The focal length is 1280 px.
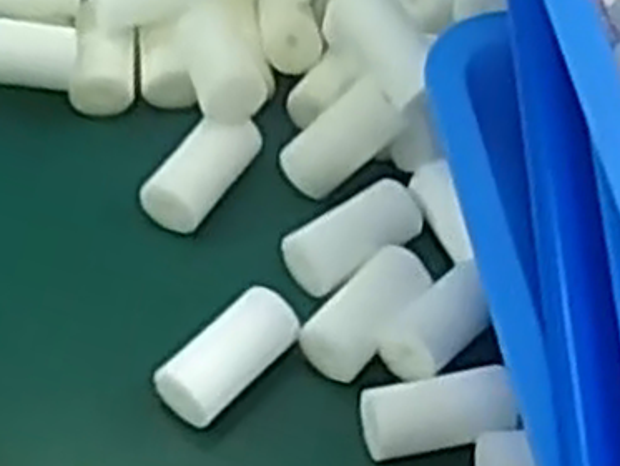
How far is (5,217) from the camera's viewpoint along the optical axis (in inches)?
15.99

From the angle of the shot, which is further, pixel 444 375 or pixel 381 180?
pixel 381 180

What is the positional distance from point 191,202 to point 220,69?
43 millimetres

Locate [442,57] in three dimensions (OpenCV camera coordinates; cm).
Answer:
(3.9, -5.2, 38.1)

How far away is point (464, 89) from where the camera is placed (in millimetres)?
375

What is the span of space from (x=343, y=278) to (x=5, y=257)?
10.4 centimetres

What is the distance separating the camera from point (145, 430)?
357 millimetres

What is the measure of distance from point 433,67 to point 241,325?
9.5cm

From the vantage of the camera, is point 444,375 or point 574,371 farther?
point 444,375

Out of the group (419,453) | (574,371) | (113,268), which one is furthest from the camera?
(113,268)

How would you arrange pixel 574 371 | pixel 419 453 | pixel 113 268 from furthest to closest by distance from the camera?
pixel 113 268, pixel 419 453, pixel 574 371

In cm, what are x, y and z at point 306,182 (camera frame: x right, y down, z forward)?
(-0.1, -1.6, 40.7)

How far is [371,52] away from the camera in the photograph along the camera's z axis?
0.38 m

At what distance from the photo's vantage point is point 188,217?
394 millimetres

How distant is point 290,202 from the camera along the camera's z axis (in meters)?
0.41

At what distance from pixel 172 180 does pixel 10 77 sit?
0.07m

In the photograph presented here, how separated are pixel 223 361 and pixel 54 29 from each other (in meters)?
0.14

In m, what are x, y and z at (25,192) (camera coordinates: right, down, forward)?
(-0.091, -0.013, 0.414)

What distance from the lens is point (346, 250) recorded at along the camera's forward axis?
1.261ft

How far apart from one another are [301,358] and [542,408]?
0.09 metres

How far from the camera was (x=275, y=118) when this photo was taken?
1.385ft

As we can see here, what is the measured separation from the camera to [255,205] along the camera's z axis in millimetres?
406

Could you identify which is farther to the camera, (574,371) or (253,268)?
(253,268)
